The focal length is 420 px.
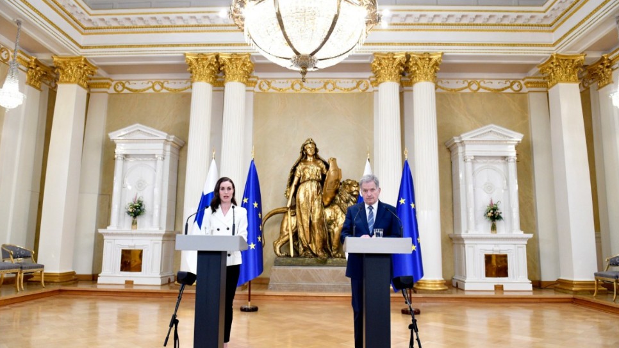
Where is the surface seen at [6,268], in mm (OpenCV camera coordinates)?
(-5079, 1590, 7103)

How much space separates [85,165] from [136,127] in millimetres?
1920

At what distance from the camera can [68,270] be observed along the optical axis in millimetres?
8831

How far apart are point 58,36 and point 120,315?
5.96 meters

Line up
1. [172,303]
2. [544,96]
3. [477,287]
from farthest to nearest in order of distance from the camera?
[544,96], [477,287], [172,303]

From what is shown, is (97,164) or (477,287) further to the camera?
(97,164)

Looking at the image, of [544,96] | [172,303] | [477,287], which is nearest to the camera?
[172,303]

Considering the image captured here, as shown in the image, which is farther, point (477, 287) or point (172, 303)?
point (477, 287)

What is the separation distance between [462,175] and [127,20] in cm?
809

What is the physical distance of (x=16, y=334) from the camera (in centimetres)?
468

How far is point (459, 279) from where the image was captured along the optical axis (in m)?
9.06

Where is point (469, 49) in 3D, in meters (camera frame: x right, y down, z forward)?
(3.43, -2.67, 9.10)

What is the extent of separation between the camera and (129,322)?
548 centimetres

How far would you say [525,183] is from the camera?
9.84 metres

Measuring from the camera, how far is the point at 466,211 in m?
9.18

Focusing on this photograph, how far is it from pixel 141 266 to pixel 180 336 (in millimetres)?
4632

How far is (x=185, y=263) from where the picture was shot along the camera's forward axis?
818 cm

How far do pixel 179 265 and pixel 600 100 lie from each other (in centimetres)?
987

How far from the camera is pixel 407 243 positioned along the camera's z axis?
2748 millimetres

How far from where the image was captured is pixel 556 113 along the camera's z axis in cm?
887

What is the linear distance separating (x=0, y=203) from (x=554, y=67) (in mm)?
11760

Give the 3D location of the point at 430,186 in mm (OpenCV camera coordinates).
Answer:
(2436, 258, 8559)

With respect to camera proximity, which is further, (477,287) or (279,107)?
(279,107)
